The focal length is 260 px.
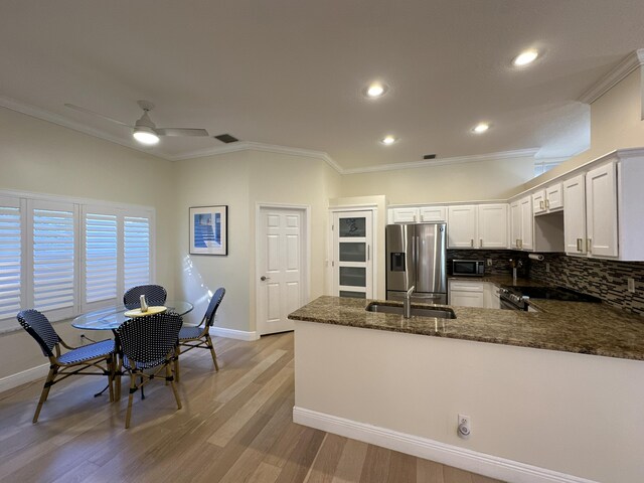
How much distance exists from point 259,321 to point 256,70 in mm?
3208

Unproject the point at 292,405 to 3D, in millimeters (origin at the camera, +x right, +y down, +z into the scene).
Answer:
(-270, 1485, 2350)

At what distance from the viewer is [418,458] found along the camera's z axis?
5.77ft

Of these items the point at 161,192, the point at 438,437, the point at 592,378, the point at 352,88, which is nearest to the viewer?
the point at 592,378

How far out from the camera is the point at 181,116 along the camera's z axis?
295 centimetres

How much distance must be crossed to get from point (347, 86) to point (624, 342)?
266cm

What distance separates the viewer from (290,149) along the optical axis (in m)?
4.00

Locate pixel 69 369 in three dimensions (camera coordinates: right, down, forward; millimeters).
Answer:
(-2983, 1518, 3061)

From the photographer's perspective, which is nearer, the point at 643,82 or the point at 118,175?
the point at 643,82

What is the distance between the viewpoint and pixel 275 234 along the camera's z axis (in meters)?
4.06

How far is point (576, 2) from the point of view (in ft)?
4.99

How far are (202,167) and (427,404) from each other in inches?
166

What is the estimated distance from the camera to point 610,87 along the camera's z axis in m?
2.28

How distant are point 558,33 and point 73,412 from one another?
4.79 metres

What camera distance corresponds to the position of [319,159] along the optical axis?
425 centimetres

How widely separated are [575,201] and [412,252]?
2.04 m

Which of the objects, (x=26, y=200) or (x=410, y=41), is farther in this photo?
(x=26, y=200)

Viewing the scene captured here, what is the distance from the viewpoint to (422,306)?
2.27m

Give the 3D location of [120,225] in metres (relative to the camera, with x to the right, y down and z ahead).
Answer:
(-2.84, -0.22, 3.64)

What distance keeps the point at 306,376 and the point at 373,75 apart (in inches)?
102

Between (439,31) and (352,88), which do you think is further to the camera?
(352,88)

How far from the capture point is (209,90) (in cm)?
245

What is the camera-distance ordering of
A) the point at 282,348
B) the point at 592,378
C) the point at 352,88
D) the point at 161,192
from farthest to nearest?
the point at 161,192
the point at 282,348
the point at 352,88
the point at 592,378
